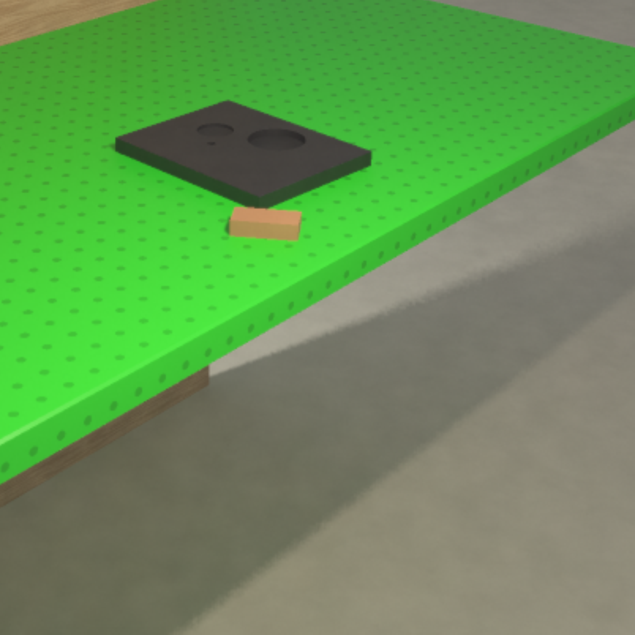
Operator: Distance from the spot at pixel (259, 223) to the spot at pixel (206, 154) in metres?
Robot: 0.138
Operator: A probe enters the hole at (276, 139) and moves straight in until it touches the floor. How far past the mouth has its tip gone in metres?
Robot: 0.006
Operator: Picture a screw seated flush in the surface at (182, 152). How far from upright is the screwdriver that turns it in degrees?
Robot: 0
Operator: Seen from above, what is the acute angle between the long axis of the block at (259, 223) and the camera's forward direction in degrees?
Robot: 86
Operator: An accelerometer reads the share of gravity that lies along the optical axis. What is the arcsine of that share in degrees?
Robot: 29
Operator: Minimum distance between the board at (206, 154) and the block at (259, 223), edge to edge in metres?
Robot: 0.021
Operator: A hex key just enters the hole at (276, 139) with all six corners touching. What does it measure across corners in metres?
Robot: 0.050
